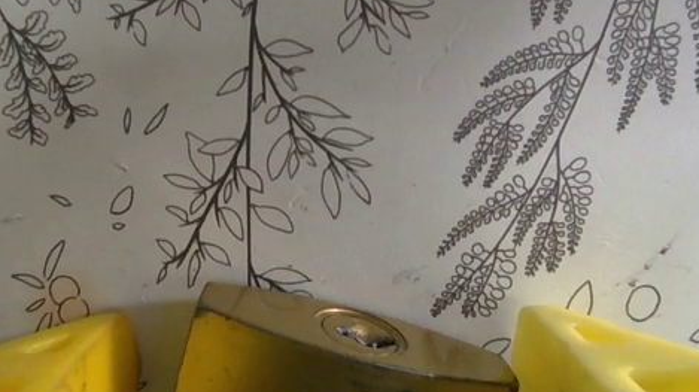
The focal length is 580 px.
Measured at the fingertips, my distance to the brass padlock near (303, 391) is 1.7 centimeters.
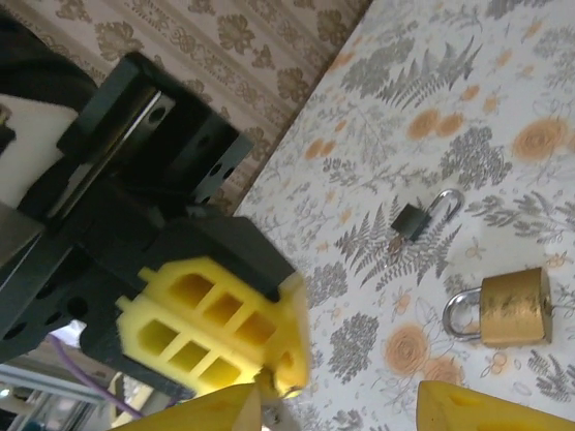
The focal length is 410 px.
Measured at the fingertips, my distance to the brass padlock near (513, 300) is 18.9 centimeters.
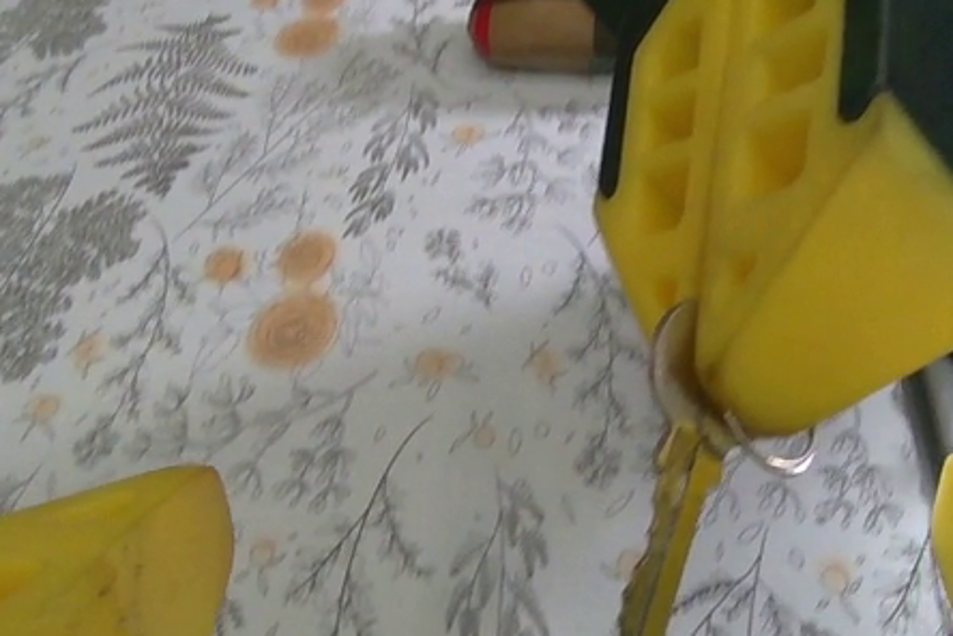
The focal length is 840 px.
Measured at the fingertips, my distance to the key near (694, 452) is 1.4 centimeters.
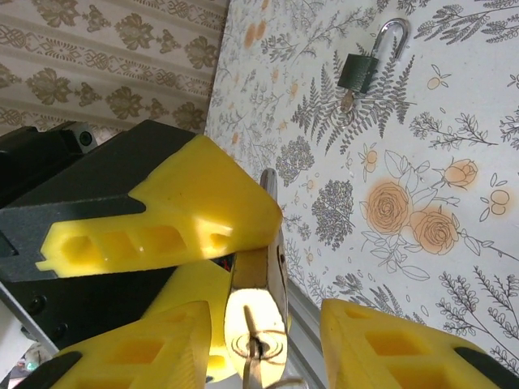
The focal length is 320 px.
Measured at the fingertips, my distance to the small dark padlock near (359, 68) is 22.9 centimeters.
